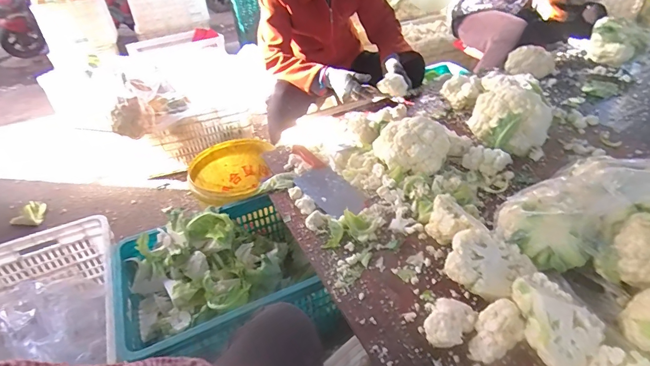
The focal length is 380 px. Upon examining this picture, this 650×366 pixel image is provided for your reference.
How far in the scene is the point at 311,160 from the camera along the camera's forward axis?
3.126 feet

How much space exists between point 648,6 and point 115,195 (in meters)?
2.856

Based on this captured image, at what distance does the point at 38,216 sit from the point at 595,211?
1633mm

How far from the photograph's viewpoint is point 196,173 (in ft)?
3.855

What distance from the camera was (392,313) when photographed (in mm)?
622

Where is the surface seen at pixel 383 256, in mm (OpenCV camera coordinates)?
(109, 138, 719)

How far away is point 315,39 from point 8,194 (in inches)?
52.65

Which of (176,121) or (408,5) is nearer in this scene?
(176,121)

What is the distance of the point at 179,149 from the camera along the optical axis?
5.121ft

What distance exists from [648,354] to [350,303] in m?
0.399

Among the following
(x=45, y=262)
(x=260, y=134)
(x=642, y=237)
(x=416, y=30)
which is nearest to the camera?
(x=642, y=237)

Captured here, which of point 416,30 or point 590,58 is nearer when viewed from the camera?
point 590,58

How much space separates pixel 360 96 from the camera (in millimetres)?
1145

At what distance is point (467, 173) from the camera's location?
871 millimetres

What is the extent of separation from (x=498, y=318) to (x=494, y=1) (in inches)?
53.78

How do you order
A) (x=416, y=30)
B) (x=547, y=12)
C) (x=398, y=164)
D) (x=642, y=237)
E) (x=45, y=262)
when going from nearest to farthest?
1. (x=642, y=237)
2. (x=398, y=164)
3. (x=45, y=262)
4. (x=547, y=12)
5. (x=416, y=30)

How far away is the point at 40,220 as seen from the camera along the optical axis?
4.482 feet

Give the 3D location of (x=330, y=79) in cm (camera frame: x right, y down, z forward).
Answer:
(1.5, -30.9, 114.3)

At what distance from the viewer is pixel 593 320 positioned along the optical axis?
1.665ft

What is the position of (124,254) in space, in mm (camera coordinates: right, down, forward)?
(-467, 166, 890)

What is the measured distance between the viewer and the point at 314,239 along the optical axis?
77.6 centimetres

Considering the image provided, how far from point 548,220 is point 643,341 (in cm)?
19.3
